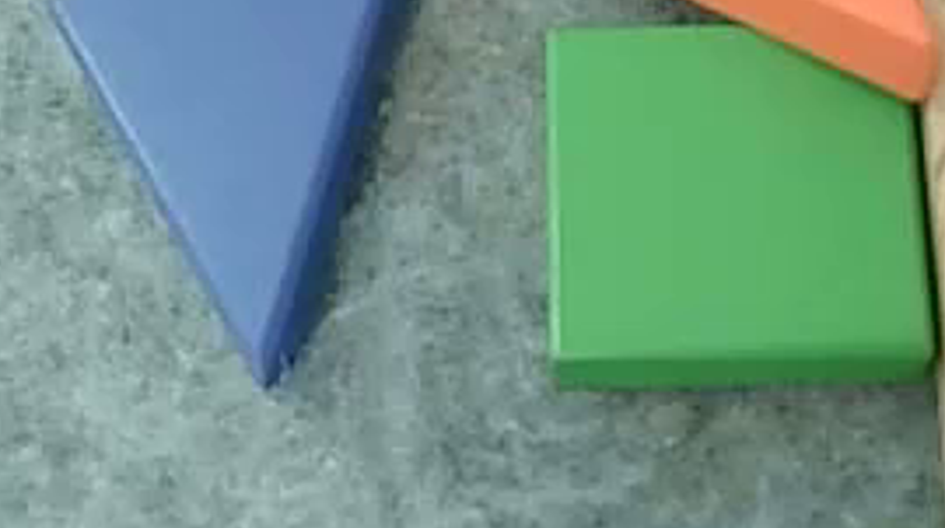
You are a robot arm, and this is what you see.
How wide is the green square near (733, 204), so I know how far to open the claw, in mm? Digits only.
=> 34
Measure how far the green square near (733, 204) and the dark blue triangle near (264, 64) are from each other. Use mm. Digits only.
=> 47
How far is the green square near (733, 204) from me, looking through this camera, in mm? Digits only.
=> 144
